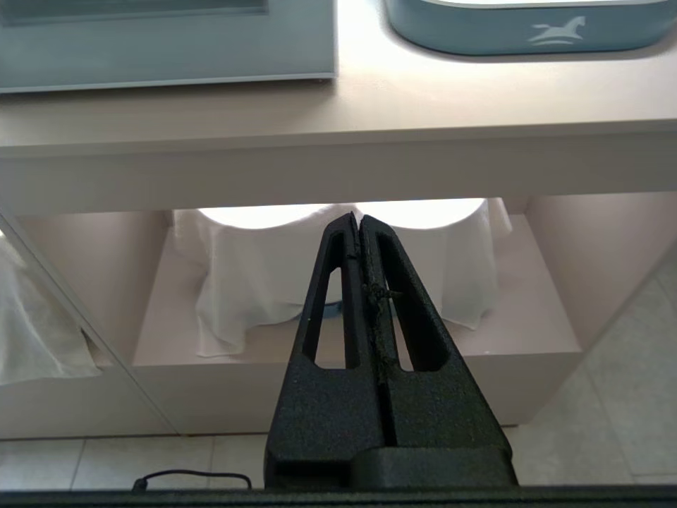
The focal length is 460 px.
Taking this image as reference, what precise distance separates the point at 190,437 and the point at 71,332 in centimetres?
46.7

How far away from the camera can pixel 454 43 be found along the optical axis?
0.518 metres

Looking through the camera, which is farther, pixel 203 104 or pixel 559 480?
pixel 559 480

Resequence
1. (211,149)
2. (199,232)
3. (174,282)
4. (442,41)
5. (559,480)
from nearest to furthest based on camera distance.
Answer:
(211,149) < (442,41) < (199,232) < (174,282) < (559,480)

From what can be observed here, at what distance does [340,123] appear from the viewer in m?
0.445

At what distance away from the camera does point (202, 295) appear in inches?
33.49

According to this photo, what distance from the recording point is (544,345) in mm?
854

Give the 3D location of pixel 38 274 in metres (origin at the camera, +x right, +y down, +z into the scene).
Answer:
(-0.410, 0.027, 0.604)

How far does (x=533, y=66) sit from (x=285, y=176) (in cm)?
29.8

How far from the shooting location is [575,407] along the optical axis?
1.185m

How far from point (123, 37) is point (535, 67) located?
1.412ft

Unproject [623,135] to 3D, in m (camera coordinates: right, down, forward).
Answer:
(0.283, -0.117, 0.463)

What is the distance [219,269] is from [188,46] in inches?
15.59

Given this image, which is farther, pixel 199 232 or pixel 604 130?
pixel 199 232

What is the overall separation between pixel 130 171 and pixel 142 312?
0.486 m

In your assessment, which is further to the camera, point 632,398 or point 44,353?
point 632,398

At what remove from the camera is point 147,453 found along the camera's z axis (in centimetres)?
110.7

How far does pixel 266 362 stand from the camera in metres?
0.828

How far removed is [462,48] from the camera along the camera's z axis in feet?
1.707

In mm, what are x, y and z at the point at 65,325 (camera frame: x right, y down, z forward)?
(-494, 129, 800)

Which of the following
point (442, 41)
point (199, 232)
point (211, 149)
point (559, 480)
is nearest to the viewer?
point (211, 149)

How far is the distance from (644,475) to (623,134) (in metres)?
0.986

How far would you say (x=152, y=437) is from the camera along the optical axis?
3.705ft
